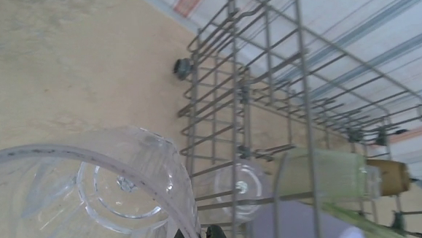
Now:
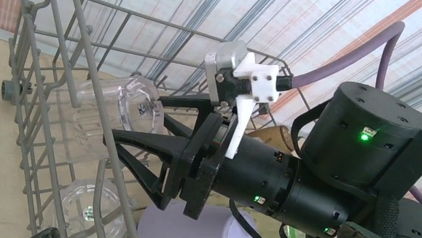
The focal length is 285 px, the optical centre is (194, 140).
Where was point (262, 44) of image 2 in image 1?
[406, 76]
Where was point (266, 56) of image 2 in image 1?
[406, 90]
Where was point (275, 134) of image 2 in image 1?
[393, 169]
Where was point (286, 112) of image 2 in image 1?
[399, 150]
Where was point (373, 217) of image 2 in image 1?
out of view
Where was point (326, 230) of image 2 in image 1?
out of view
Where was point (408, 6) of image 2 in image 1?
out of view
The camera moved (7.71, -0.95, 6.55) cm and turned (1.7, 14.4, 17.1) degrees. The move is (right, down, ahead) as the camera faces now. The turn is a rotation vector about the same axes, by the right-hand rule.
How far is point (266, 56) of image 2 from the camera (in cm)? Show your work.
In image 1: (406, 90)
Lens distortion: small
With the camera's turn undone = (406, 90) rotated by (-1.7, -14.4, -17.1) degrees = (292, 62)
Shift in x = 292 - 266 = 26 px
Pixels from centre = 292 - 194 = 98 px
Depth = (focal length * move right - pixels from centre * move ahead) / shift = (285 * 7.71 - 98 * 6.55) / 26 = (2197.35 - 641.9) / 26 = 1555.45 / 26 = 59.8 cm
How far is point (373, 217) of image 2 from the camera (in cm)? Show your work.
In image 1: out of view, so can't triangulate
Depth by eye: about 19.9 cm
